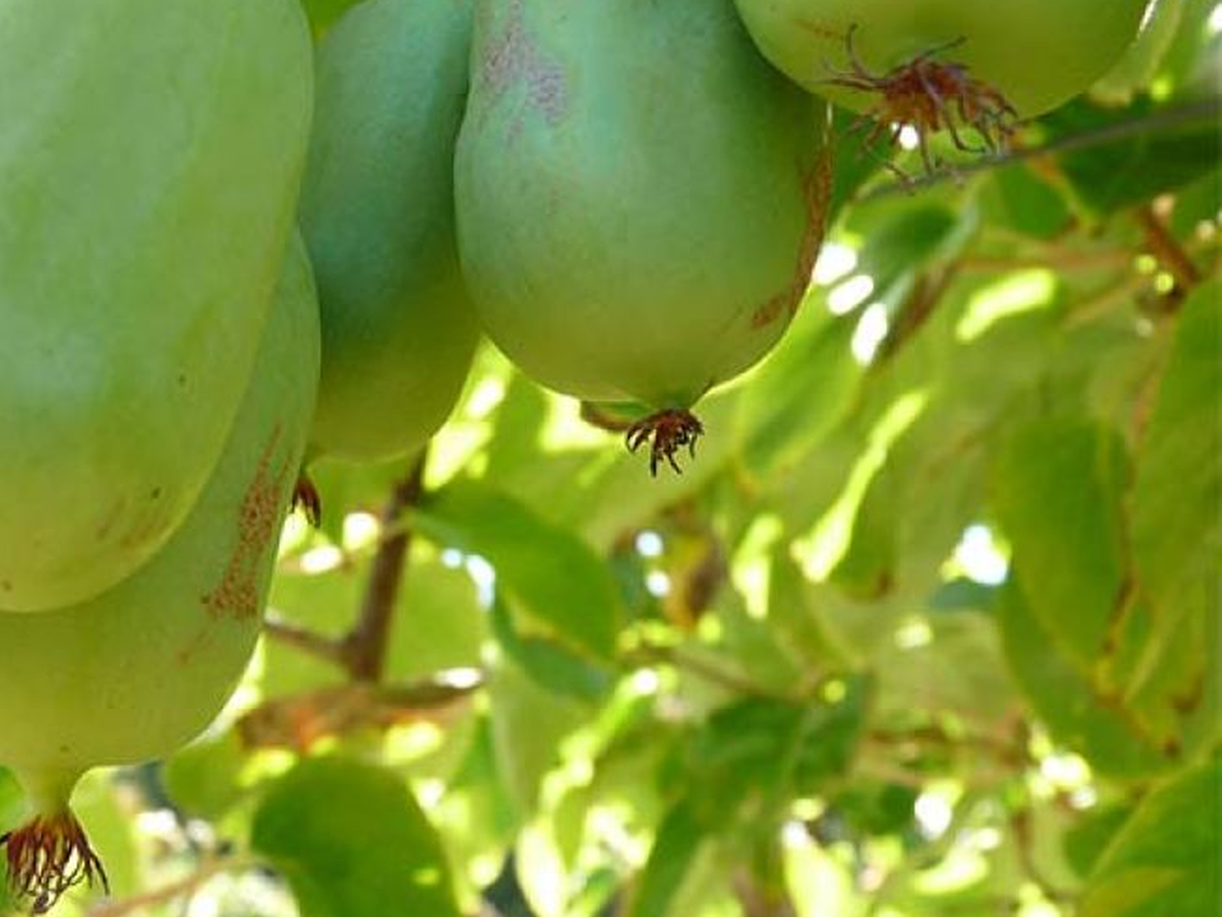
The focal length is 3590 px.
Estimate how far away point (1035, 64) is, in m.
0.15
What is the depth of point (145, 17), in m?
0.14
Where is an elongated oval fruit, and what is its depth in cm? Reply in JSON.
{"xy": [42, 240], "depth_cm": 13.7}
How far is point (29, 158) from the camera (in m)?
0.14
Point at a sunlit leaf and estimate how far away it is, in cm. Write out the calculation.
Pixel: (1065, 526)
Edge pixels: (1050, 419), (1086, 668)
Span in the image = √((1086 − 1050)² + (668 − 419)²) = 252 px
True span ≈ 2.1 cm
Depth = focal length × true span / span in the image = 3590 × 2.1 / 252 = 29.9 cm
